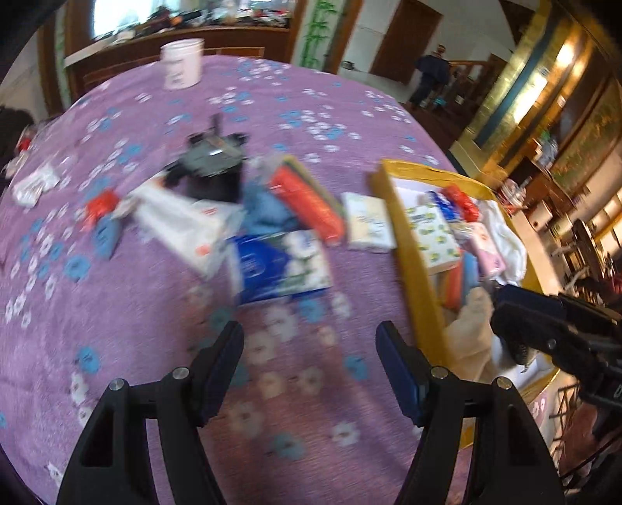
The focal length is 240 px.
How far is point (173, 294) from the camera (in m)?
0.169
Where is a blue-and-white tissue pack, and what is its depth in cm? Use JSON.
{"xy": [278, 264], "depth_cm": 17.7}
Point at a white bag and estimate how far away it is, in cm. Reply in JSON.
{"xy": [183, 225], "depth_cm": 17.1}
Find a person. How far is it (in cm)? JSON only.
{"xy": [428, 78], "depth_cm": 202.7}
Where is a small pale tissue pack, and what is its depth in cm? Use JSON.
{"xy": [369, 225], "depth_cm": 23.0}
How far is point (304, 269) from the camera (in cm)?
18.1
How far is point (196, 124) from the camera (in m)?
0.287
